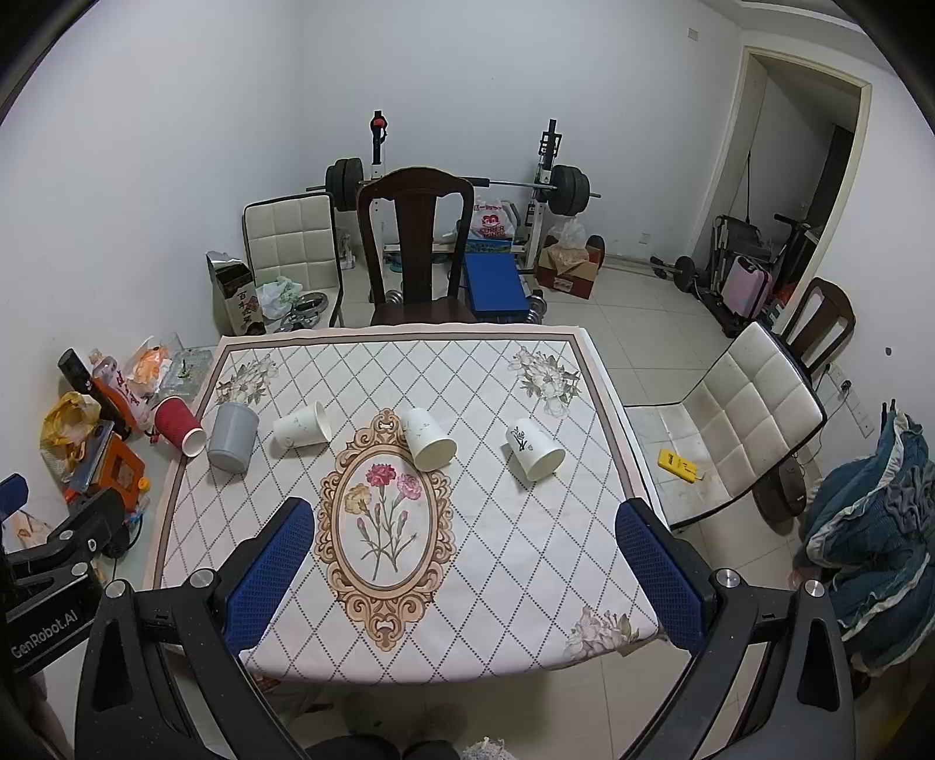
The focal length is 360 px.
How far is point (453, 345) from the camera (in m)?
0.770
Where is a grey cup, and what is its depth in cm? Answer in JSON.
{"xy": [235, 423], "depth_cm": 51.7}
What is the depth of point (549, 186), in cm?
180.1
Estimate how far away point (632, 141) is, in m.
1.778
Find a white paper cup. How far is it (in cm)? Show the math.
Position in the image: (433, 449)
Endpoints: (418, 408), (440, 467)
Apparent span = sqrt((440 - 418)^2 + (467 - 408)^2) = 63 px
Actual span: about 10.1 cm
Distance = focal length * actual span / apparent span = 360 * 10.1 / 63 = 57.7 cm
